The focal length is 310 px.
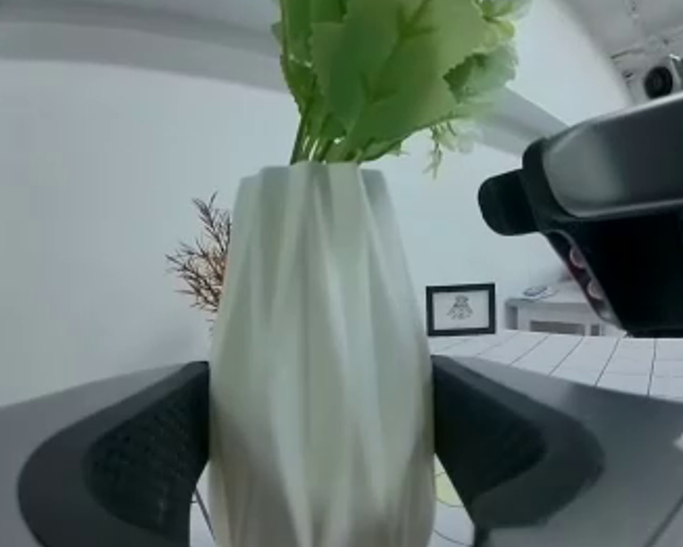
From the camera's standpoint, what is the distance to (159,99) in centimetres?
50.0

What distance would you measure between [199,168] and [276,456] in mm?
598

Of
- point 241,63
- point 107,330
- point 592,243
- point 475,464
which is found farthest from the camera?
point 241,63

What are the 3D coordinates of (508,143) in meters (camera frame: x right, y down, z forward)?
(0.718, -0.530, 1.175)

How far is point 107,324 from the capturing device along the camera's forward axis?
477 millimetres

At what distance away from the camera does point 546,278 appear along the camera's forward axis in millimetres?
1313

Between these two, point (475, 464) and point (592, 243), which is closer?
point (475, 464)

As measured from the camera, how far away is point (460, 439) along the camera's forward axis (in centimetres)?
7.9

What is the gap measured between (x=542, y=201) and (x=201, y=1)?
29.28 inches

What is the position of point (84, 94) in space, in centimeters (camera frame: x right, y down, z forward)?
(-48.5, -31.6, 42.2)

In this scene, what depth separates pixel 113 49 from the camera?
1.435 ft

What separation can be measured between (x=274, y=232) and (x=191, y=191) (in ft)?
1.85

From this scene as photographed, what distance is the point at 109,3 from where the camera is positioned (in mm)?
402

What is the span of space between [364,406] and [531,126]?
5.309 ft

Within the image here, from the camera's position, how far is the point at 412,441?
0.08 metres

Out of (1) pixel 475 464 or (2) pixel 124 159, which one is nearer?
(1) pixel 475 464

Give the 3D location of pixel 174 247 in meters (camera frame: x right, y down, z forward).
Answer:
(-0.307, -0.041, 0.536)

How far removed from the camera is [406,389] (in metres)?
0.08

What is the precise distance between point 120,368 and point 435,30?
63.7 cm

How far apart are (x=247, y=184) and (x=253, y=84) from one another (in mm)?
676

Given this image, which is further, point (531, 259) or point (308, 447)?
point (531, 259)

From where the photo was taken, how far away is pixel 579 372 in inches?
15.52

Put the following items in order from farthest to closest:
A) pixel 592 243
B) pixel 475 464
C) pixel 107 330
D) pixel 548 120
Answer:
1. pixel 548 120
2. pixel 107 330
3. pixel 592 243
4. pixel 475 464
